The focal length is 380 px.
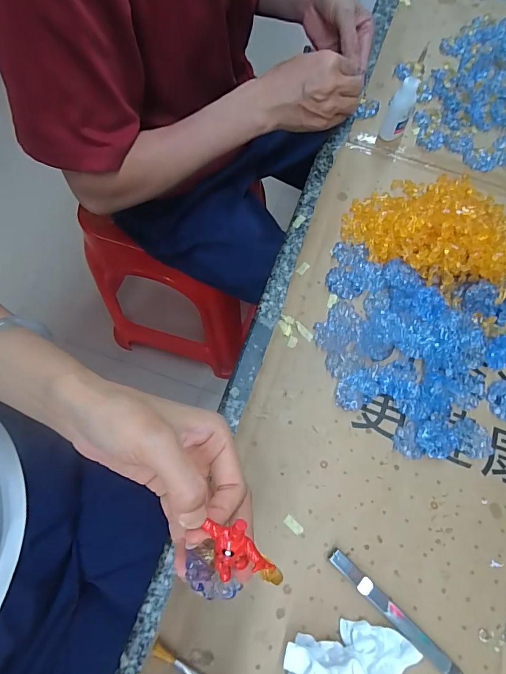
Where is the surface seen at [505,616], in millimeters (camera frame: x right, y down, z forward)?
(200, 222, 288)

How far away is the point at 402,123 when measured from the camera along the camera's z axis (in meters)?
0.454

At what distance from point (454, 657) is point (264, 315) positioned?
0.321m

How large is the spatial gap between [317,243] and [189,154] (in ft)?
0.558

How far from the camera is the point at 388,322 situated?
361 millimetres

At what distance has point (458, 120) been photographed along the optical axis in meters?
0.478

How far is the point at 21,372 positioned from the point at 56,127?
0.265m

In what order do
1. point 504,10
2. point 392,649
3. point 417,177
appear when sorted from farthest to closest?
point 504,10
point 417,177
point 392,649

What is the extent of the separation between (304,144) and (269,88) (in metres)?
0.334

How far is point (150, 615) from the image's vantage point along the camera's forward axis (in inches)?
11.36

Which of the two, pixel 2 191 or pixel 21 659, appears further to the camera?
pixel 2 191

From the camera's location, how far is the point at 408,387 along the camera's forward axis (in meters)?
0.345

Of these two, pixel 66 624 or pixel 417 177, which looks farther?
pixel 417 177

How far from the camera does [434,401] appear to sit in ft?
1.099

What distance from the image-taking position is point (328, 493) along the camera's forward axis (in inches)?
12.51

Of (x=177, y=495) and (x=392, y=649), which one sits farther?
(x=392, y=649)

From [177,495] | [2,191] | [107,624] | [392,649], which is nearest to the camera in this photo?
[177,495]

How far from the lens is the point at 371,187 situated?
17.28 inches

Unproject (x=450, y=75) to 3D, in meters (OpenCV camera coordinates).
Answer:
(0.254, -0.335, 0.508)

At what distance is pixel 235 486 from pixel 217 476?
12mm

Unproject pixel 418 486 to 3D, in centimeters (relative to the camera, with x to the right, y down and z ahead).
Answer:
(14.5, 13.1, 32.4)

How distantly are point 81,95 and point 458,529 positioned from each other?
514mm

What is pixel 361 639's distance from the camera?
0.881 feet
